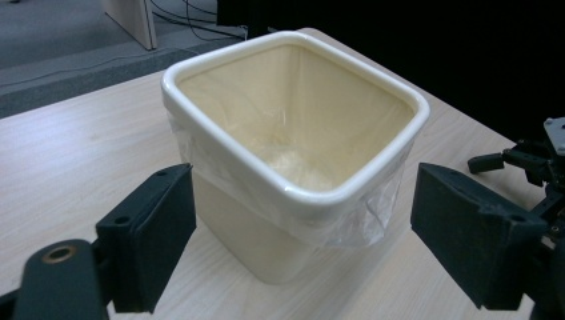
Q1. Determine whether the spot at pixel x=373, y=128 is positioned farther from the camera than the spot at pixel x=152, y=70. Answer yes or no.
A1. no

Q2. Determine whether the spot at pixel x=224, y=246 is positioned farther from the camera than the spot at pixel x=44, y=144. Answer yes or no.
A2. no

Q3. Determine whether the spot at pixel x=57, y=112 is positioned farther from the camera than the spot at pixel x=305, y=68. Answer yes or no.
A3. yes

